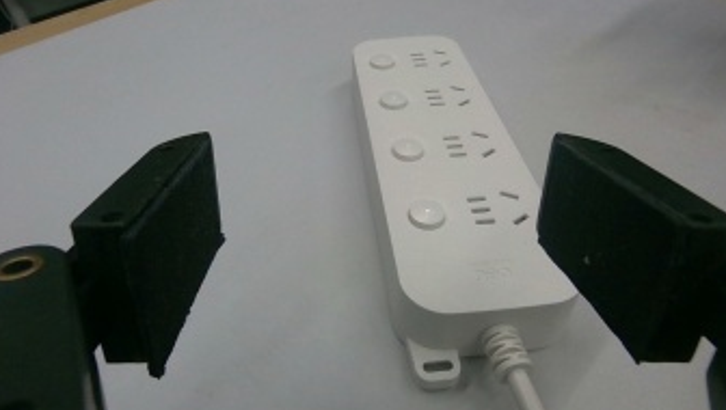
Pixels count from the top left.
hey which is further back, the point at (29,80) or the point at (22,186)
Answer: The point at (29,80) sits farther back.
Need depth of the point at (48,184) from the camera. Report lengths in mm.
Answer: About 260 millimeters.
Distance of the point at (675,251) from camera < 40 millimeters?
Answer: No
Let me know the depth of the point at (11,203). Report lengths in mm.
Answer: About 249 millimeters from the camera.
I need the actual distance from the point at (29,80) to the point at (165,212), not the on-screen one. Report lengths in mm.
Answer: It's about 359 millimeters.
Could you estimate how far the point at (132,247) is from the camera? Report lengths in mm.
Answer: Somewhere near 70 millimeters.
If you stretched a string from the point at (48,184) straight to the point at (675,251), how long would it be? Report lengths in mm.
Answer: About 295 millimeters apart.
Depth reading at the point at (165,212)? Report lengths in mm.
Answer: Approximately 80 millimeters.
